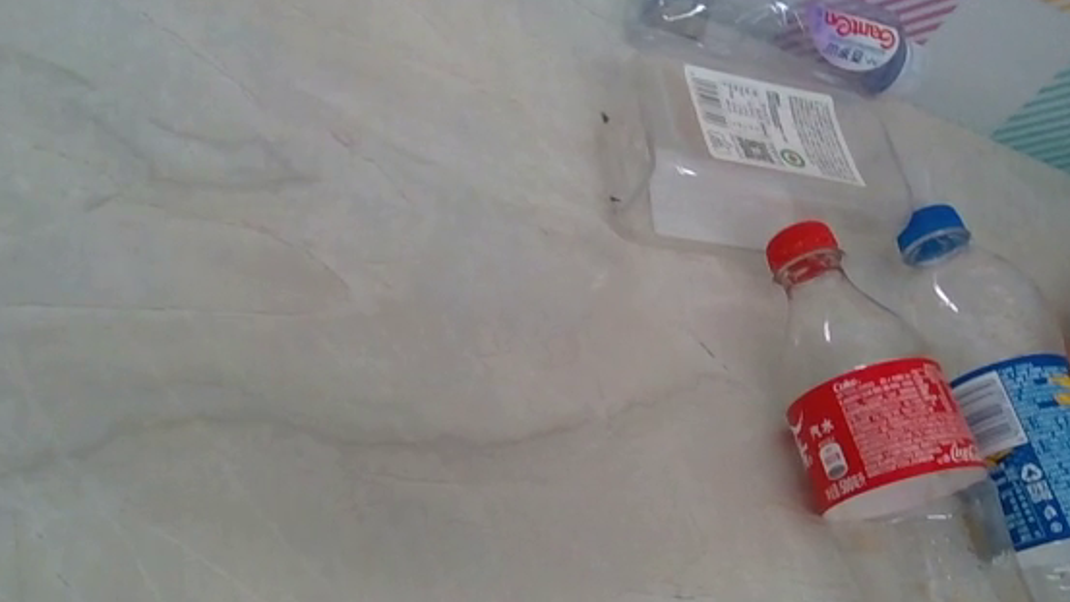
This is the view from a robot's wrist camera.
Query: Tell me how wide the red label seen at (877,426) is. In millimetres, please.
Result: 60 mm
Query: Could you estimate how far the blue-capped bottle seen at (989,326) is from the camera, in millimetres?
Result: 337 mm
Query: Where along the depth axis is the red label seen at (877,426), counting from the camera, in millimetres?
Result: 279 mm
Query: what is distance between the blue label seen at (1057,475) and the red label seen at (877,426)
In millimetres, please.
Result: 85 mm
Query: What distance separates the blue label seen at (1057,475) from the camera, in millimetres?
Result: 297 mm
